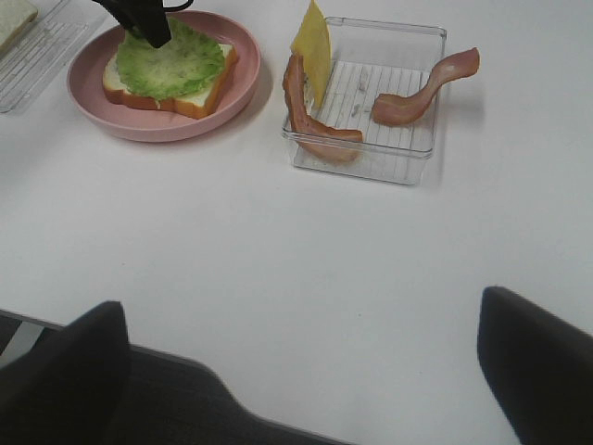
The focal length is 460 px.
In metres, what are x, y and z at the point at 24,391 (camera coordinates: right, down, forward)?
(-0.045, 0.031, 0.078)

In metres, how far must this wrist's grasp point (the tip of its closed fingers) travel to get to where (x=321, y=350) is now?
0.224

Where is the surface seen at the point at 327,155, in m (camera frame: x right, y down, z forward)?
(0.028, -0.045, 0.413)

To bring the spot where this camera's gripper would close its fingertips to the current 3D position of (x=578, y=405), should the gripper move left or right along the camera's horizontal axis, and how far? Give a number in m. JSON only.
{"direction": "right", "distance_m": 0.050}

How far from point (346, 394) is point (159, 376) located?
130mm

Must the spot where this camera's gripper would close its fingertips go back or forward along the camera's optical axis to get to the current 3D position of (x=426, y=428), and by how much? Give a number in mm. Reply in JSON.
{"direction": "forward", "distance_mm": 179}

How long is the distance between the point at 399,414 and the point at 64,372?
26.4 cm

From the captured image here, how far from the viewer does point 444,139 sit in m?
0.452

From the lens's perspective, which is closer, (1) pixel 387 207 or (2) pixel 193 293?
(2) pixel 193 293

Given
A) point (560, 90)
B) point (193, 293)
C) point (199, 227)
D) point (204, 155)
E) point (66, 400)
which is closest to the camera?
point (66, 400)

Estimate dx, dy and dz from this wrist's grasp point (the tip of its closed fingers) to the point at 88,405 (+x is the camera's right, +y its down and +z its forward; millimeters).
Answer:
(-44, 11, -22)

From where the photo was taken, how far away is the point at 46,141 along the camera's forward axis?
47.1cm

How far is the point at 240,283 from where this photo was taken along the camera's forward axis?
36.7 centimetres

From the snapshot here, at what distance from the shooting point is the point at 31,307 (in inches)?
14.24

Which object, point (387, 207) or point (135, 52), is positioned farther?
point (135, 52)

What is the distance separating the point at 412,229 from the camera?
391 millimetres

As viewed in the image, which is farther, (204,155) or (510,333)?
(204,155)

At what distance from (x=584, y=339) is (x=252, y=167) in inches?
14.54

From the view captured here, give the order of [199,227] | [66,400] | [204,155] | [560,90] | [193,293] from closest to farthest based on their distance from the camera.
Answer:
[66,400] < [193,293] < [199,227] < [204,155] < [560,90]

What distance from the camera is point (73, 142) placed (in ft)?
1.538

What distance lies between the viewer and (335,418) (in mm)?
305

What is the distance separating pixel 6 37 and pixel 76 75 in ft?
0.512

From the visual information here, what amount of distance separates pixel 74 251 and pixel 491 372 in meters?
0.361

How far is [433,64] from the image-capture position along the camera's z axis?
0.509 m

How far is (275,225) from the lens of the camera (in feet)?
1.309

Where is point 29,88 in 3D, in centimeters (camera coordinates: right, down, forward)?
(-29.6, -12.9, 51.9)

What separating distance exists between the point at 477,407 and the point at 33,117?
49.2cm
